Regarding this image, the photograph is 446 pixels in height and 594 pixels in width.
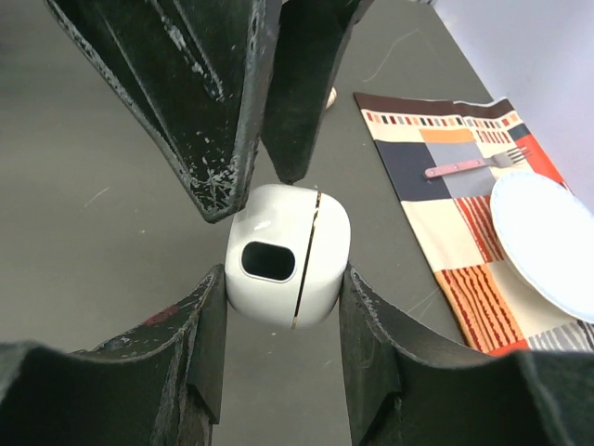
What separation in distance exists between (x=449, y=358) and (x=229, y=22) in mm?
90

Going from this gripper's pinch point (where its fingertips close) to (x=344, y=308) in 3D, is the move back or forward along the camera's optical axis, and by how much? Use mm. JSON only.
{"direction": "back", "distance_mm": 20}

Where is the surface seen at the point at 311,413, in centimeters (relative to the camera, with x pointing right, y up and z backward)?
(1.2, -15.0, -29.0)

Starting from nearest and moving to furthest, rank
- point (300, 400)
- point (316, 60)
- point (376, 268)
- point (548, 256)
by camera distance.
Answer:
1. point (316, 60)
2. point (300, 400)
3. point (376, 268)
4. point (548, 256)

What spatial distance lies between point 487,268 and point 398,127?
21.8cm

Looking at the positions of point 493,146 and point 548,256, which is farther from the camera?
point 493,146

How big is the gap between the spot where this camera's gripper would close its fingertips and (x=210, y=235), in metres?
0.198

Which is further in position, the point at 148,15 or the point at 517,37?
the point at 517,37

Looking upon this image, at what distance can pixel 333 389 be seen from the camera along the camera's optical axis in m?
0.305

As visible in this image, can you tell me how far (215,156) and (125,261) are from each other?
8.98 inches

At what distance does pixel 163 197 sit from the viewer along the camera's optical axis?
33.3 centimetres

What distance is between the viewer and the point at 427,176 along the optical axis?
0.467 m

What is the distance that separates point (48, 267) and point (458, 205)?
0.446 meters

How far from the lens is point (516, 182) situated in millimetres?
478

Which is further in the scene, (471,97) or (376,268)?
(471,97)

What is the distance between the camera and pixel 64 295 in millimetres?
269

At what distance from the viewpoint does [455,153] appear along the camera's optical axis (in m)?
0.518

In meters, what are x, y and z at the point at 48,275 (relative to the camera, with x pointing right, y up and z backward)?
(-0.187, -0.037, -0.271)

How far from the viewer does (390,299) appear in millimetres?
367

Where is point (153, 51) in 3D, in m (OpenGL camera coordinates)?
(-0.039, 0.048, -0.098)

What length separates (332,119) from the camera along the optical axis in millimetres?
463

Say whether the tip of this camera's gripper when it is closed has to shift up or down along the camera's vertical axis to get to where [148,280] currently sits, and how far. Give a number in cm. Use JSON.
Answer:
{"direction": "down", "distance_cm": 2.4}

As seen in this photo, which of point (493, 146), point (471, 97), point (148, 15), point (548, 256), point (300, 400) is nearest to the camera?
point (148, 15)

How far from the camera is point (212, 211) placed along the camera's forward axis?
0.369 feet

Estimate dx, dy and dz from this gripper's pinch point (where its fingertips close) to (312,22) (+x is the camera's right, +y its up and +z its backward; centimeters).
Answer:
(1.0, 10.9, -1.0)

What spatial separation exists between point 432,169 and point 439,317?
7.71 inches

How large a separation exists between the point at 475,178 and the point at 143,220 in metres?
0.433
